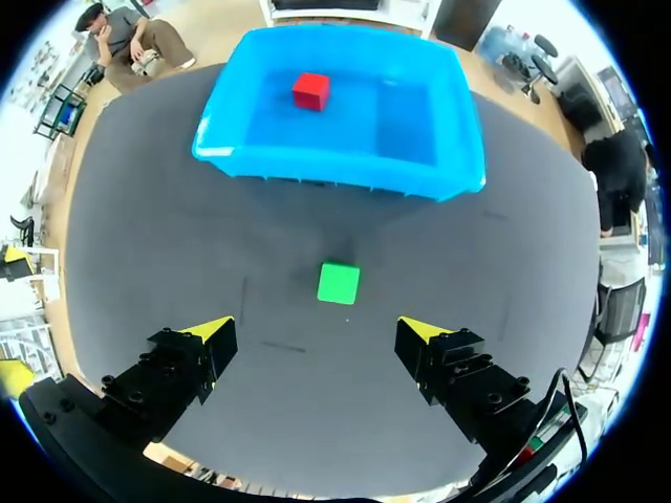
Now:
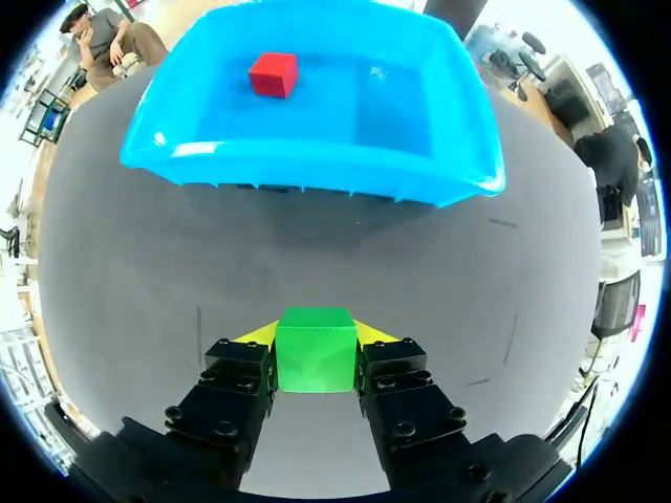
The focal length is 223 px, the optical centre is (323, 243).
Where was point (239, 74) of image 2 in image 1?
[281, 88]
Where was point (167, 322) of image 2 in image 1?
[212, 291]
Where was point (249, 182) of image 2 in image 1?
[294, 177]
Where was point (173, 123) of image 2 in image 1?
[231, 127]
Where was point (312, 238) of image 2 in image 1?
[342, 222]
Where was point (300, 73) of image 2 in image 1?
[332, 91]
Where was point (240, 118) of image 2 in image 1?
[283, 126]
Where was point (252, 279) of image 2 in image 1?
[293, 253]
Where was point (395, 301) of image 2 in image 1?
[404, 274]
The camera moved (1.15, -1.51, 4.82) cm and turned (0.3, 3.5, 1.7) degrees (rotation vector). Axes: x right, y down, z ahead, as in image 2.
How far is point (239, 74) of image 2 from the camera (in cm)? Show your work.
In image 1: (281, 88)
Lens distortion: too large to triangulate
Estimated depth ≈ 15.9 cm
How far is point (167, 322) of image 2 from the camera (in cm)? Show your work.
In image 1: (212, 291)
Lens distortion: too large to triangulate
Estimated depth ≈ 15.1 cm
